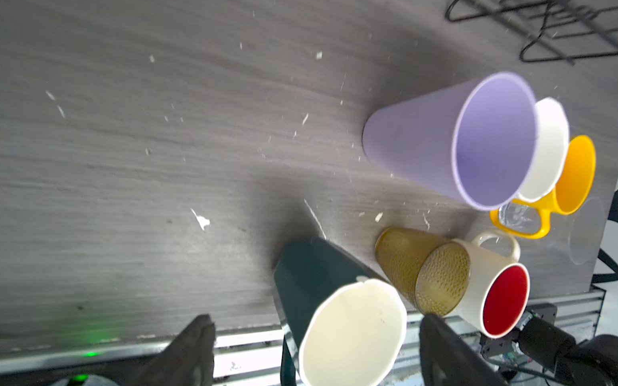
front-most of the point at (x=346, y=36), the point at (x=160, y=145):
The point at (x=160, y=145)
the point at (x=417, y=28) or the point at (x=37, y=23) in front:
The point at (x=37, y=23)
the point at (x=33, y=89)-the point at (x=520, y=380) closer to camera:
The point at (x=33, y=89)
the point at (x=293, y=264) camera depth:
8.9 inches
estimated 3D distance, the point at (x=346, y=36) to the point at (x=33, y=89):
9.3 inches
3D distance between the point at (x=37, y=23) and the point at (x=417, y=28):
12.4 inches
